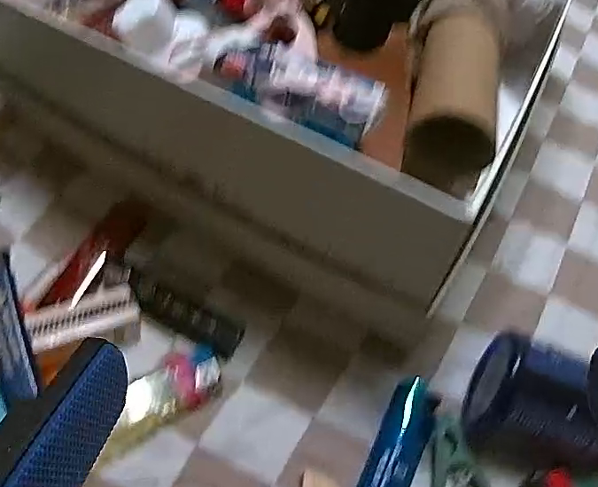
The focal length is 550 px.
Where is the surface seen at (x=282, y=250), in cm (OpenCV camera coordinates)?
(-0.8, 0.3, 24.6)

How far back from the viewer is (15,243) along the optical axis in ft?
0.95

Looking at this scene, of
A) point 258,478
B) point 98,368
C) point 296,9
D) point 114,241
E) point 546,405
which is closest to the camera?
point 98,368

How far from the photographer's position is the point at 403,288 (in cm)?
22.2

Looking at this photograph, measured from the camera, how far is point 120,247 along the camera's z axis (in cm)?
28.7

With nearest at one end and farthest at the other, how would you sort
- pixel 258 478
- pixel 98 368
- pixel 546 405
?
pixel 98 368
pixel 546 405
pixel 258 478

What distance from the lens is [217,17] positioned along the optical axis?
0.29 m

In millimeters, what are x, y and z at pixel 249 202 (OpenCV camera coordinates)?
(-22, -17, 237)

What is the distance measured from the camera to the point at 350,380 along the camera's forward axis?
260mm

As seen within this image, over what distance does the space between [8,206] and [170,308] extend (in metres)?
0.13

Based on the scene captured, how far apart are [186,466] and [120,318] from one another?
2.94 inches

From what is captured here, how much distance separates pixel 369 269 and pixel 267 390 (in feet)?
0.27

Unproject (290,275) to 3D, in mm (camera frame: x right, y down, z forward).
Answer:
(-4, 16, 267)

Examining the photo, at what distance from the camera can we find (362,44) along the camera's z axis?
0.831ft

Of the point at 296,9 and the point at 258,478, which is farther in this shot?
the point at 296,9

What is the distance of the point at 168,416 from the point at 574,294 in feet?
0.74

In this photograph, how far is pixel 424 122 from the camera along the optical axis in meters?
0.23

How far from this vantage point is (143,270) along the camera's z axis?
0.911 feet

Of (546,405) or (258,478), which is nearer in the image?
(546,405)

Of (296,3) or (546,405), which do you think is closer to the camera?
(546,405)

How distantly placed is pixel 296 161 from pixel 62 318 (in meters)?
0.14

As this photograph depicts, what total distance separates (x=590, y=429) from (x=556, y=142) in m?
0.21

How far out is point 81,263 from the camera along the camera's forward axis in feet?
0.91
